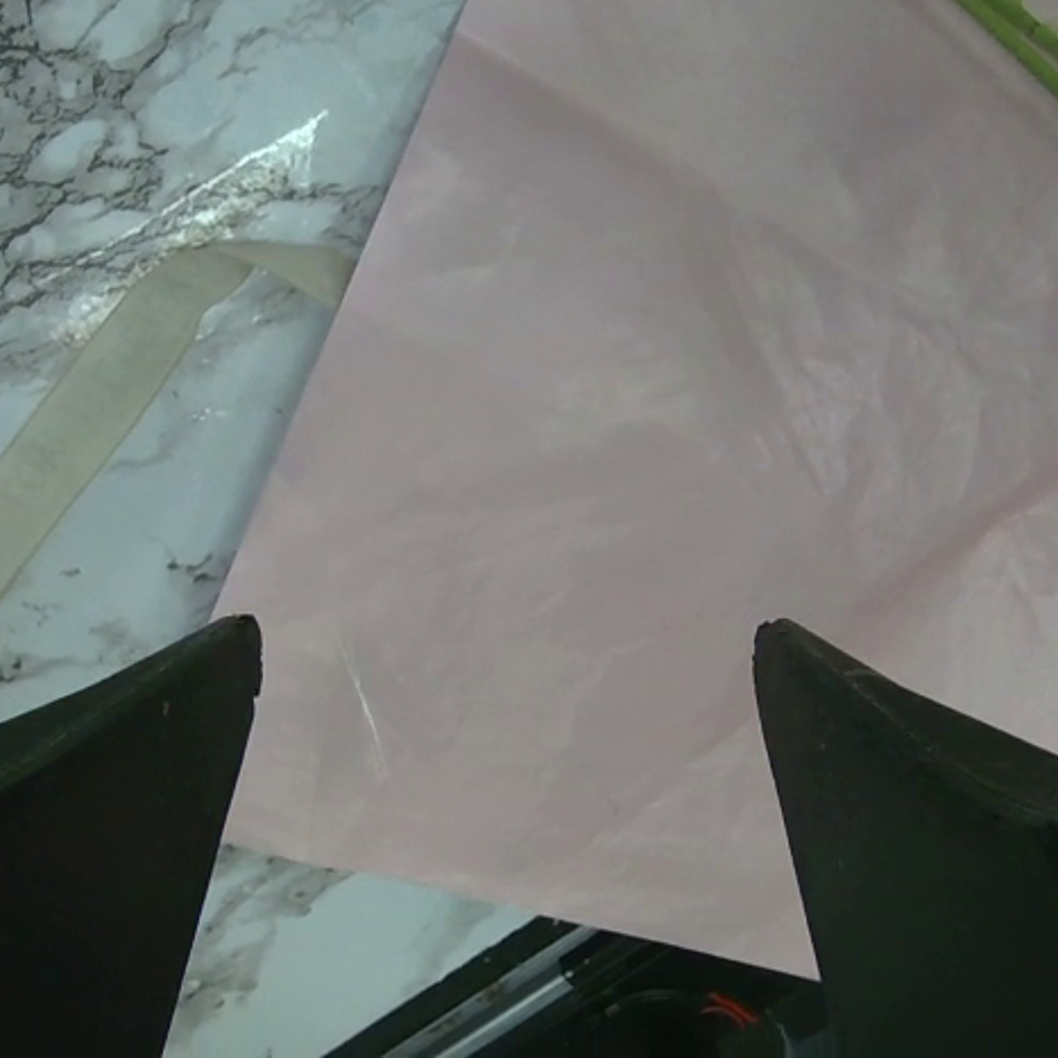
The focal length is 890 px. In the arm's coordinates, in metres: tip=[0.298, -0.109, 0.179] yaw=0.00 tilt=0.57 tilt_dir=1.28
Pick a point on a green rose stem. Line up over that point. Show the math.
Green rose stem: at (1011, 32)
Going straight down, the gripper lands at: (438, 424)
Gap right in the picture ≈ 0.191 m
Gap up in the picture ≈ 0.123 m
Picture right, in the arm's axes = (cos(yaw), sin(yaw)) = (cos(0.00), sin(0.00)) = (1.000, 0.000)
Picture up, in the arm's axes = (-sin(yaw), cos(yaw)) = (0.000, 1.000)
Move = gap right × picture right + gap up × picture up = 0.191 × (1.000, 0.000) + 0.123 × (0.000, 1.000) = (0.191, 0.123) m
Goal = tip + move = (0.298, -0.109) + (0.191, 0.123) = (0.489, 0.014) m
Length of the move = √(0.191² + 0.123²) = 0.227 m
Already lined up (within 0.02 m)? 0.227 ≥ 0.02, so no
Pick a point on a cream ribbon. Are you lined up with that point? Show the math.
Cream ribbon: at (134, 350)
Going straight down, the gripper lands at: (438, 424)
Gap right in the picture ≈ -0.094 m
Gap up in the picture ≈ 0.029 m
Picture right, in the arm's axes = (cos(yaw), sin(yaw)) = (cos(0.00), sin(0.00)) = (1.000, 0.000)
Picture up, in the arm's axes = (-sin(yaw), cos(yaw)) = (0.000, 1.000)
Move = gap right × picture right + gap up × picture up = -0.094 × (1.000, 0.000) + 0.029 × (0.000, 1.000) = (-0.094, 0.029) m
Goal = tip + move = (0.298, -0.109) + (-0.094, 0.029) = (0.204, -0.080) m
Length of the move = √((-0.094)² + 0.029²) = 0.098 m
Lined up (within 0.02 m)? 0.098 ≥ 0.02, so no
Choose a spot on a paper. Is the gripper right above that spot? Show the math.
Paper: at (757, 311)
Going straight down, the gripper lands at: (438, 424)
Gap right in the picture ≈ 0.112 m
Gap up in the picture ≈ 0.035 m
Picture right, in the arm's axes = (cos(yaw), sin(yaw)) = (cos(0.00), sin(0.00)) = (1.000, 0.000)
Picture up, in the arm's axes = (-sin(yaw), cos(yaw)) = (0.000, 1.000)
Move = gap right × picture right + gap up × picture up = 0.112 × (1.000, 0.000) + 0.035 × (0.000, 1.000) = (0.112, 0.035) m
Goal = tip + move = (0.298, -0.109) + (0.112, 0.035) = (0.410, -0.074) m
Length of the move = √(0.112² + 0.035²) = 0.117 m
Lined up (within 0.02 m)? 0.117 ≥ 0.02, so no
